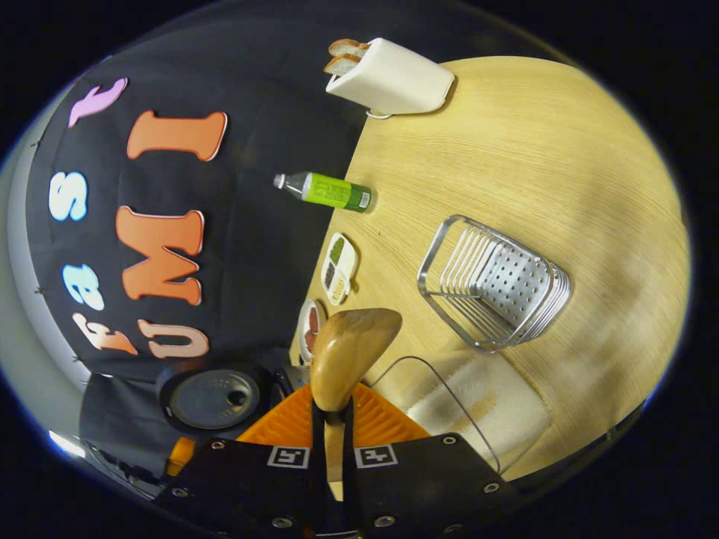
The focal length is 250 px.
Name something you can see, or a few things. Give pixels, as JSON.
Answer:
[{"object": "pale wooden table", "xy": [523, 150]}, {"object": "toaster", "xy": [392, 78]}]

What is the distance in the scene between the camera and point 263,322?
853 millimetres

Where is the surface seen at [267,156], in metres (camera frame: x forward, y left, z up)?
(0.545, 0.238, 0.351)

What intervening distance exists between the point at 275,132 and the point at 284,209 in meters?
0.264

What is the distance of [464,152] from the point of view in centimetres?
27.1

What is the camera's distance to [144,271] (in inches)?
21.66

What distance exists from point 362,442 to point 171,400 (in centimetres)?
44.3

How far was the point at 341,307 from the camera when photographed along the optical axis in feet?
1.876

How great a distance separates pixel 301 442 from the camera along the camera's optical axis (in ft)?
0.227

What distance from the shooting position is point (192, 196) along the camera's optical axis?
1.711 ft

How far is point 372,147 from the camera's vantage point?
520 millimetres

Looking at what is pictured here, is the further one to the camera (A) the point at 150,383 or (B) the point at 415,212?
(A) the point at 150,383

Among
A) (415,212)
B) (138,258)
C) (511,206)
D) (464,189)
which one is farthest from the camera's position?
(138,258)

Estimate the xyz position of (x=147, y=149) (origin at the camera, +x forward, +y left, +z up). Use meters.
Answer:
(0.374, 0.562, 0.389)

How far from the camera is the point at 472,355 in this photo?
23.0 cm

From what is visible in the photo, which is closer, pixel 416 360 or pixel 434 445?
pixel 434 445

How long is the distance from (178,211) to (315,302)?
514 millimetres

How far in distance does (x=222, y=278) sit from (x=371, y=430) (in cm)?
76.4
